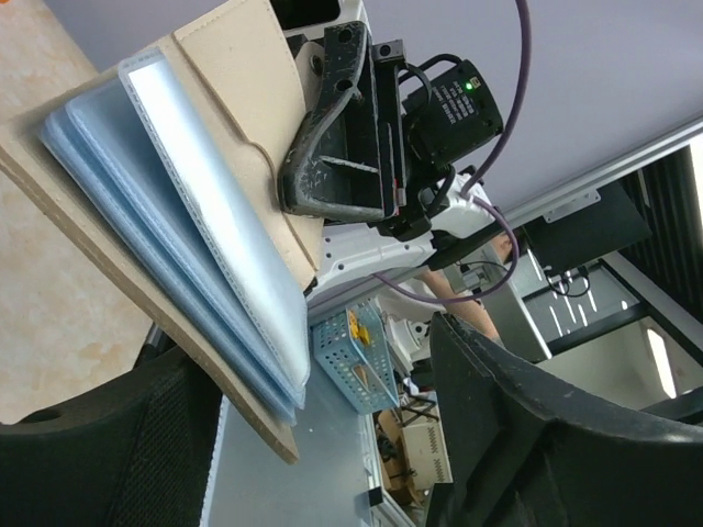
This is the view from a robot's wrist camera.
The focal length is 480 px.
Prompt: Need the closer of the surface at (433,194) and the surface at (270,414) to the camera.
Response: the surface at (270,414)

Prompt: What distance separates the surface at (211,411) from the camera? Say it as you would aloud.
Response: eleven centimetres

Prompt: Which has the larger distance to the camera, the surface at (411,209) or the surface at (676,340)?
Response: the surface at (676,340)

Prompt: Could you work out the distance between the surface at (411,209) and the surface at (33,405)? Say it as you would aloud.
Response: thirty-one centimetres

